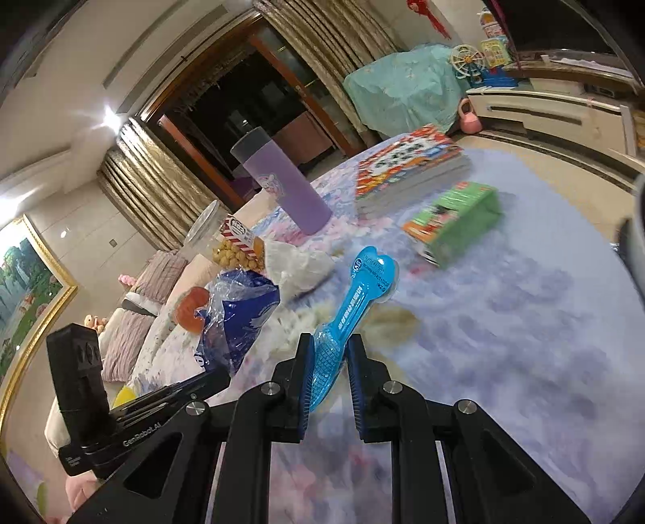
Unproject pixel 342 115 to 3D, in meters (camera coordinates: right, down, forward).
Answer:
(0.152, -1.694, 2.208)

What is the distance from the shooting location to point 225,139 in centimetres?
291.0

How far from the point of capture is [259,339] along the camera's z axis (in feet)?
0.919

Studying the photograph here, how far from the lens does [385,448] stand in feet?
0.391

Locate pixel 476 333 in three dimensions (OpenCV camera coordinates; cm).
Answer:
(9.2, 3.5, 13.1)

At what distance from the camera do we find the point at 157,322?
1.515 meters

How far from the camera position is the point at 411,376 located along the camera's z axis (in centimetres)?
14.2

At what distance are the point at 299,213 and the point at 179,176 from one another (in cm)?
251.6

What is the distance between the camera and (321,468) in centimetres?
13.1

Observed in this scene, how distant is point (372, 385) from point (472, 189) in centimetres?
18.9

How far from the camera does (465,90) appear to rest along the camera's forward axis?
1123mm

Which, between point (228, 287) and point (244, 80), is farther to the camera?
point (244, 80)

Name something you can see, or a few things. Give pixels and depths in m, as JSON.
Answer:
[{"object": "green carton", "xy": [455, 217], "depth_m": 0.173}, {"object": "blue plastic package", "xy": [355, 306], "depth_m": 0.118}]

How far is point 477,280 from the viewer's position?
0.502ft

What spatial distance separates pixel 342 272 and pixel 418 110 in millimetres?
1563

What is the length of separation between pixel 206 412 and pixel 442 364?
0.427ft

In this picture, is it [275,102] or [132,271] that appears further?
[275,102]

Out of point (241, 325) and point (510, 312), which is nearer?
point (510, 312)
